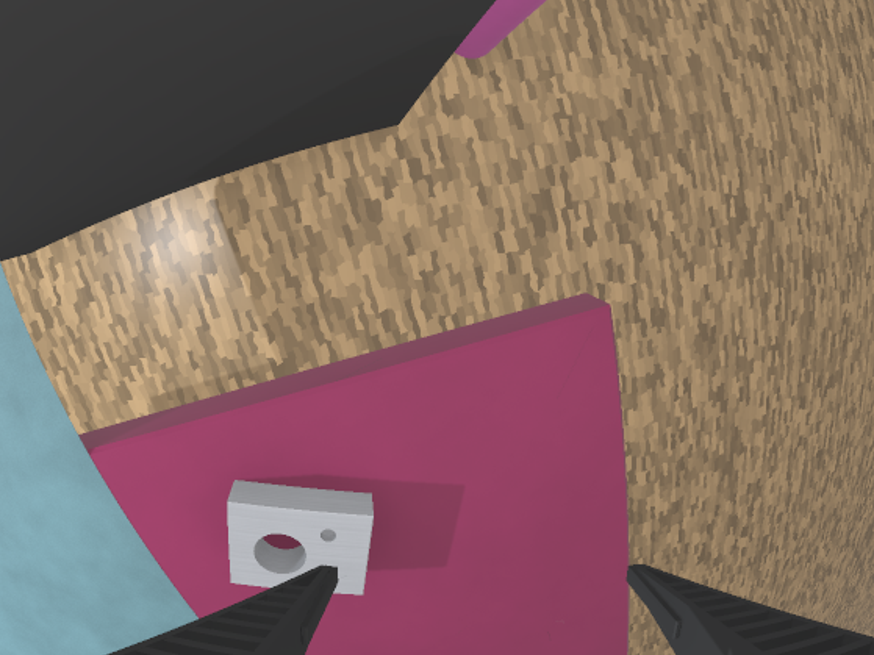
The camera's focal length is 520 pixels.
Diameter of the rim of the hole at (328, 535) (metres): 0.007 metres
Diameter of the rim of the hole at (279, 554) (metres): 0.023 metres
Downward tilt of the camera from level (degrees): 72°
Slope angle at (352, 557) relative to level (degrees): 0°
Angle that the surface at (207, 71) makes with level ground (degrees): 90°
